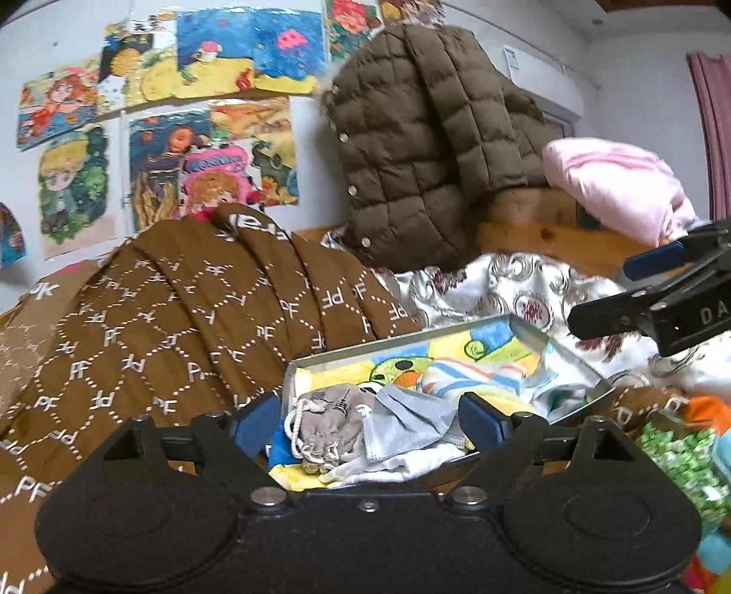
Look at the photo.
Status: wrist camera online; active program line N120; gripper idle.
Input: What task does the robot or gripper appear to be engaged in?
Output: Sorting or tidying fabric items
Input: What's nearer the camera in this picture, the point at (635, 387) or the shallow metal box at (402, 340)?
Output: The point at (635, 387) is closer to the camera.
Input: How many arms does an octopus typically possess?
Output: Eight
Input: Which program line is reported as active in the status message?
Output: N120
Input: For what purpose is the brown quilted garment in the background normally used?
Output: Keeping the wearer warm
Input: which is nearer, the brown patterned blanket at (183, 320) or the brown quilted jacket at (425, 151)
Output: The closer one is the brown patterned blanket.
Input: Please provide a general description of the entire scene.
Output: A gripper faces a shallow container of assorted fabric items in a cluttered room. Brown patterned bedding lies to the left, and a quilted garment and a pink cloth rest on a wooden structure behind. Colourful pictures cover the white wall in the background.
